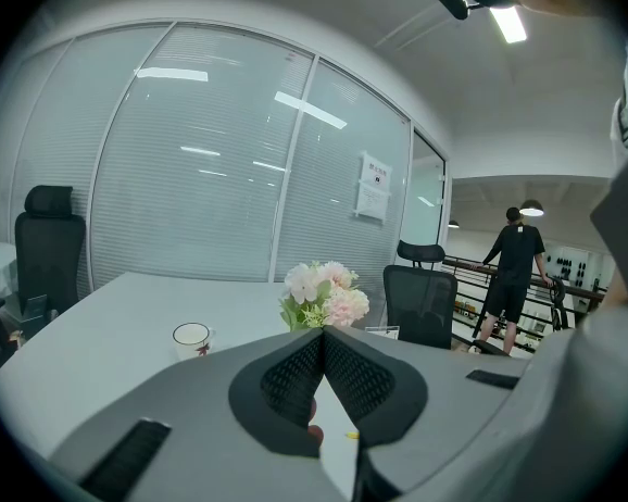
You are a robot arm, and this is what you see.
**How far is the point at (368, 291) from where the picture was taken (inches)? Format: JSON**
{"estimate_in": 53.1}

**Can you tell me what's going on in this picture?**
A gripper reaches over a white table with flowers and a mug on it, in an office with glass partitions where a person in dark clothes stands by a railing.

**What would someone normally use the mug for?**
Drinking hot or cold beverages.

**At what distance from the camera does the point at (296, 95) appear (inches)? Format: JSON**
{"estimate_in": 31.5}

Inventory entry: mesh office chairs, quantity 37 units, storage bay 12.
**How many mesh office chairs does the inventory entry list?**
The entry lists 37 units.

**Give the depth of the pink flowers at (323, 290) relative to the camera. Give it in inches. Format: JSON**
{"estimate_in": 8.2}

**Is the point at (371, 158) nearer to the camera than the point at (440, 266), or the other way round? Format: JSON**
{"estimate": "point at (371, 158)"}

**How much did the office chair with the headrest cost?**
I can't tell from the photo.

